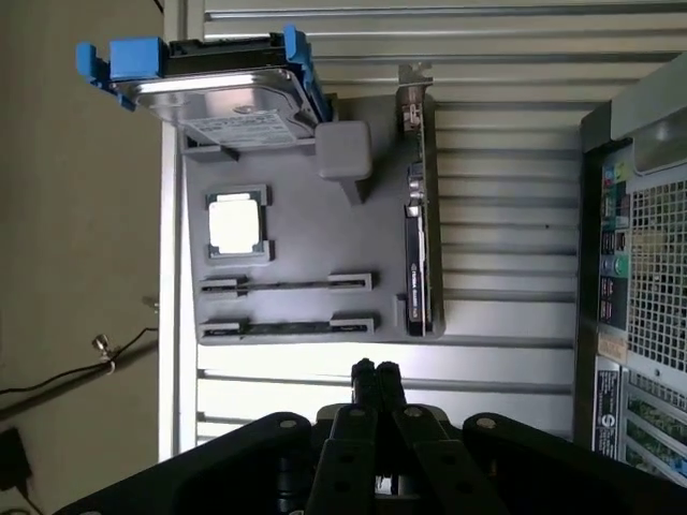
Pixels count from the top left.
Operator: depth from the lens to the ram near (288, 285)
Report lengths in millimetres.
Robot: That's 358 millimetres.
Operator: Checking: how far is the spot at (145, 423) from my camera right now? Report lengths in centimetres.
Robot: The depth is 127.8 centimetres.
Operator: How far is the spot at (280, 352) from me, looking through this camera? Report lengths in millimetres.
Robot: The camera is 371 millimetres from the spot at (280, 352).
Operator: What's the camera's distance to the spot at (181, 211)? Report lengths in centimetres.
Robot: That's 38.2 centimetres.
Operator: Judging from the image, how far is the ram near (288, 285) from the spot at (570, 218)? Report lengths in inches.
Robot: 9.5 inches
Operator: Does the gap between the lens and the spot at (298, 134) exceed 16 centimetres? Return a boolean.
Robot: True
